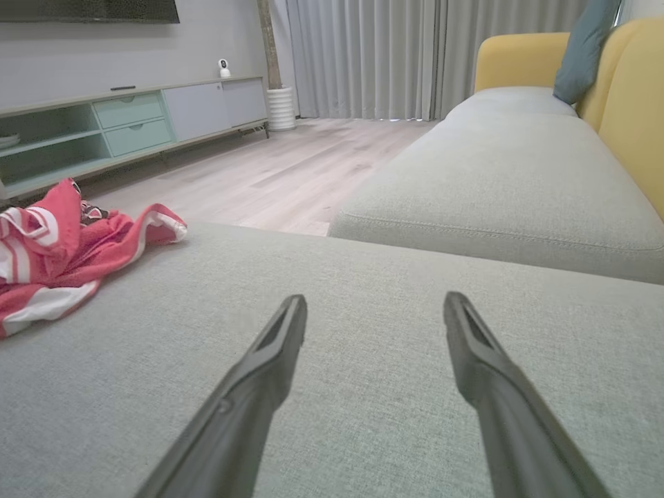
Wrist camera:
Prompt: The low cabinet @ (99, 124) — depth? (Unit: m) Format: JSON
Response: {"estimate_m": 2.01}

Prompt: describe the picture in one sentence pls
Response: An open two-finger gripper faces a grey and yellow sofa in a living room, with a crumpled red and white cloth on the left and a low cabinet and grey curtains behind.

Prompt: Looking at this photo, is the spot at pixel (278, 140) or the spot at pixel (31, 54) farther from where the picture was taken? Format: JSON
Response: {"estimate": "spot at pixel (278, 140)"}

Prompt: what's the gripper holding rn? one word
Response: Nothing

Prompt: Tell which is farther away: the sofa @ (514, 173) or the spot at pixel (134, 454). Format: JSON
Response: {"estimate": "sofa @ (514, 173)"}

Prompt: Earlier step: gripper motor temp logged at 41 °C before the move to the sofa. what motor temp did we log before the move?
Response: The gripper motor temp was logged at 41 °C.

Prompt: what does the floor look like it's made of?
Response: It looks like light wood or wood-effect planks.

